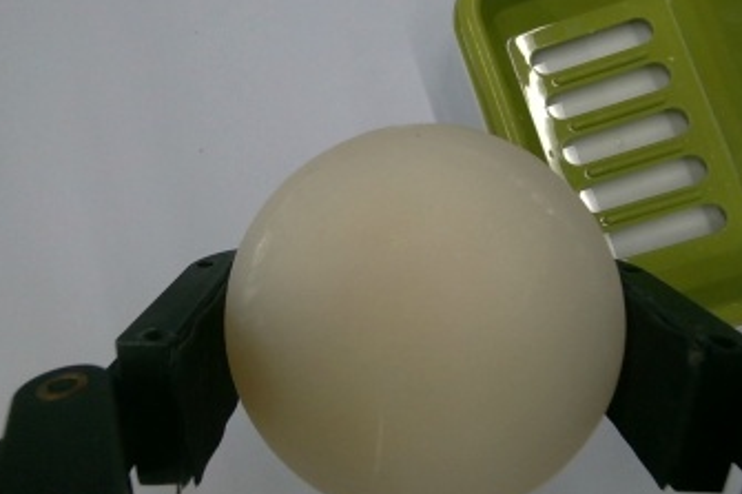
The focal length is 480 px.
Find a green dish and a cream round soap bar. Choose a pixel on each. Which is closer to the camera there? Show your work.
Green dish: at (652, 78), depth ≈ 16.7 cm
Cream round soap bar: at (426, 306), depth ≈ 6.9 cm
Comparison: 6.9 < 16.7
Answer: cream round soap bar
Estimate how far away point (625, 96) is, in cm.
16.8
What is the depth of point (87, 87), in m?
0.207
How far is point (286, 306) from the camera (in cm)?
7.2
